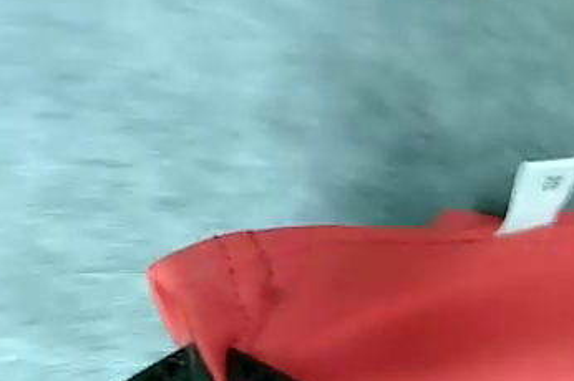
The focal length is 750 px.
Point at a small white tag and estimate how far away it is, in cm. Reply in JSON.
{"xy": [546, 194], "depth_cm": 18.4}
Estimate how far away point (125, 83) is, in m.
0.17
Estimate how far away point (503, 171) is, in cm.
18.7
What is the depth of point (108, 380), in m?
0.21
